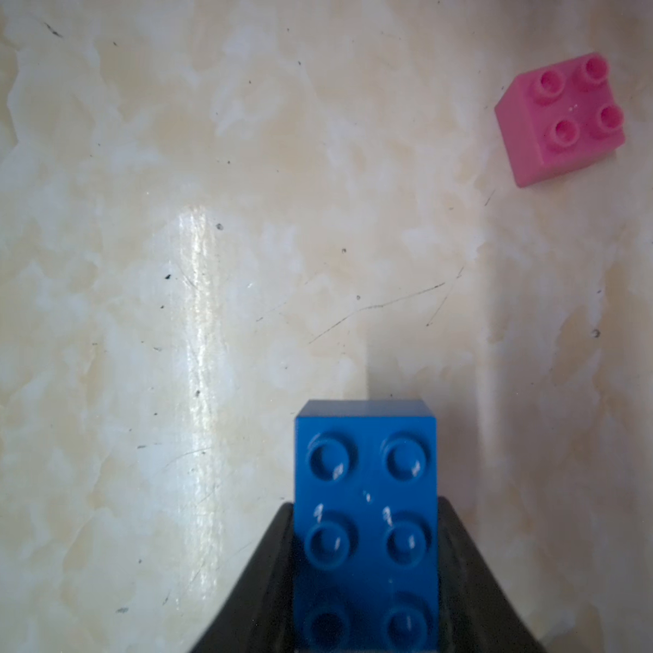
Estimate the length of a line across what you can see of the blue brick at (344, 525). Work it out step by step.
Real span ~ 3.1 cm
Edges: (293, 525), (435, 526)
Span in pixels = sqrt((435 - 293)**2 + (526 - 525)**2) = 142 px
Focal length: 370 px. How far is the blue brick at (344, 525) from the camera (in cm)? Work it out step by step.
Distance = focal length * real span / span in pixels = 370 * 3.1 / 142 = 8.1 cm
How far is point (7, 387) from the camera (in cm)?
13.1
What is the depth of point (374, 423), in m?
0.083
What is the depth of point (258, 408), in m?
0.136
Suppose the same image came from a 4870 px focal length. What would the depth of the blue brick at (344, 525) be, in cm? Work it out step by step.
Distance = focal length * real span / span in pixels = 4870 * 3.1 / 142 = 106.3 cm
